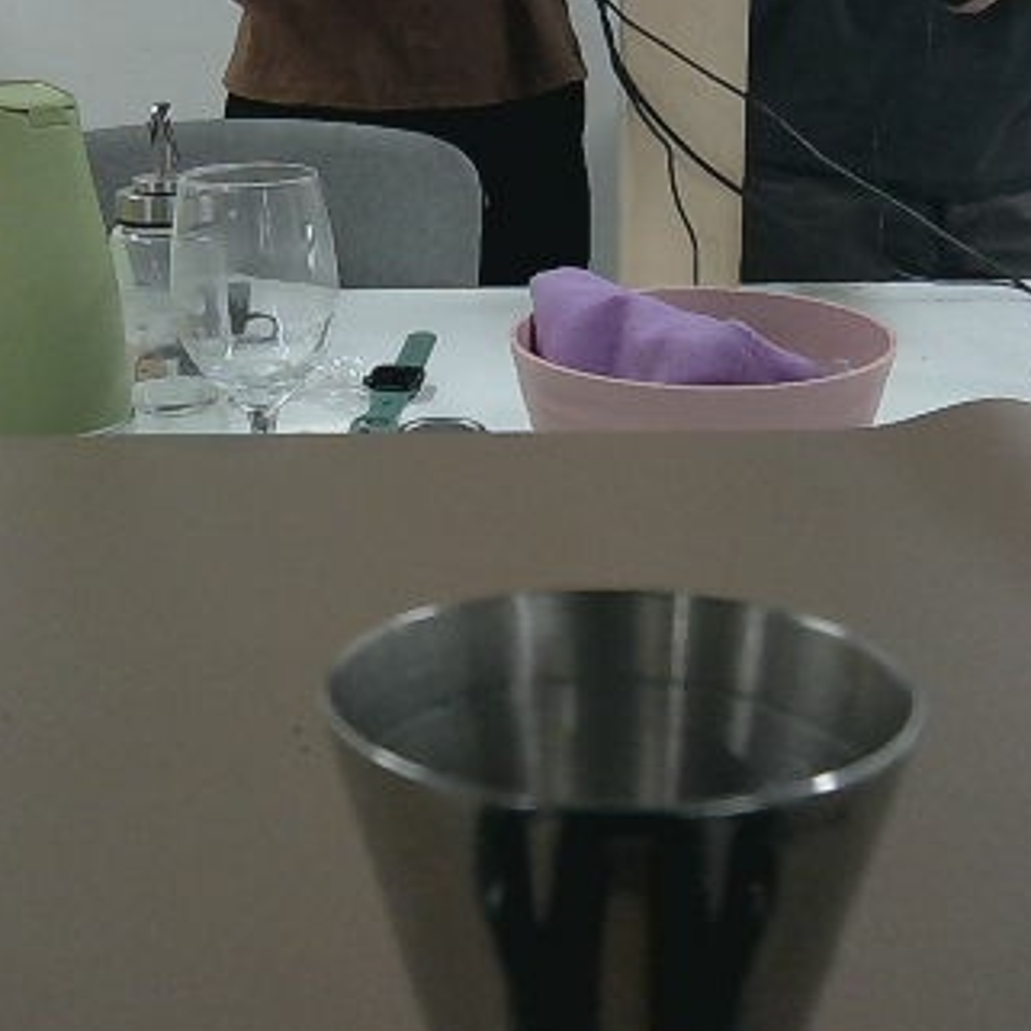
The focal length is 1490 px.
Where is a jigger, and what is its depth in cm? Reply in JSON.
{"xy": [624, 872], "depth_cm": 17.0}
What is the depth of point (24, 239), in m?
0.636
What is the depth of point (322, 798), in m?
0.354
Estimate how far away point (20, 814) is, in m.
0.350
